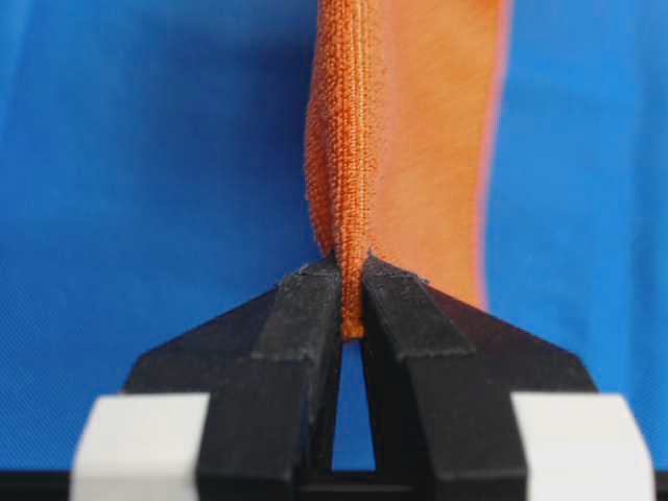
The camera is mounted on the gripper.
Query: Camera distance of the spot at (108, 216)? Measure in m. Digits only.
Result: 0.28
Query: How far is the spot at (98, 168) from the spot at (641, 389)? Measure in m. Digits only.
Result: 0.25
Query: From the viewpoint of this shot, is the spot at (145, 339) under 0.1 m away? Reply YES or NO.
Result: NO
